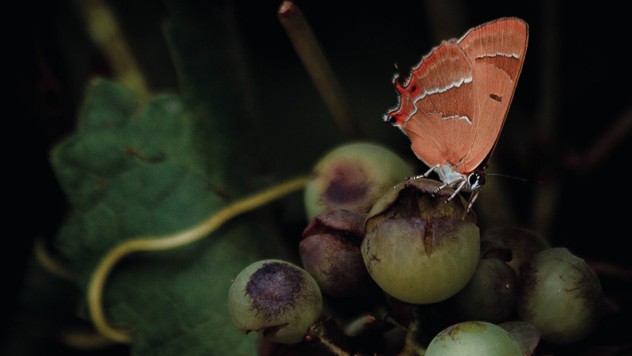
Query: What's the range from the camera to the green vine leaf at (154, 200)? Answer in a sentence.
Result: The green vine leaf at (154, 200) lies at roughly 16.1 cm from the camera.
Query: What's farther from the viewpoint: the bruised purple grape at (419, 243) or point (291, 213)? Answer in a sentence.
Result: Comparing point (291, 213) and the bruised purple grape at (419, 243), the more distant object is point (291, 213).
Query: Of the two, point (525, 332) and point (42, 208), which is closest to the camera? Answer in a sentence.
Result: Comparing point (525, 332) with point (42, 208), the nearer to the camera is point (525, 332).
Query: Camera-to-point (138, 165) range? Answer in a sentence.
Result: The z-distance from the camera to point (138, 165) is 16.2 cm.
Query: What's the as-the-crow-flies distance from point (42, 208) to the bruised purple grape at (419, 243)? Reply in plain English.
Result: Straight-line distance, point (42, 208) to the bruised purple grape at (419, 243): 9.2 cm.
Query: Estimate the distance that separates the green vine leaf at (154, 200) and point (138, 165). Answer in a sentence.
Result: In the real scene, the green vine leaf at (154, 200) and point (138, 165) are separated by 0.6 cm, point to point.
